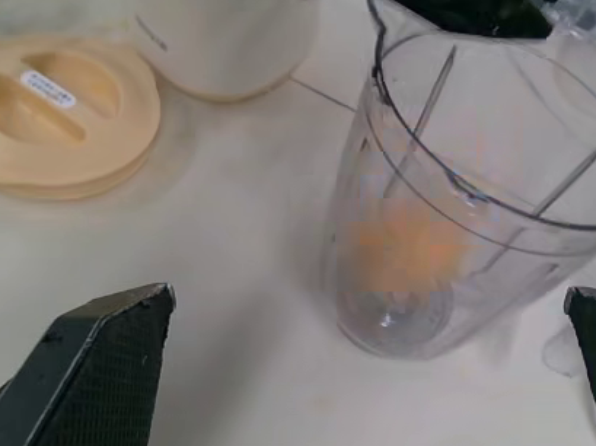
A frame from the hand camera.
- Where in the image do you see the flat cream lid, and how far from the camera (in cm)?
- (54, 114), 37.0 cm
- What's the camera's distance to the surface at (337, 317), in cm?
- Around 33.3 cm.
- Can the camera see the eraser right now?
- no
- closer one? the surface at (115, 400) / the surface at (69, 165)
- The surface at (115, 400) is nearer the lens.
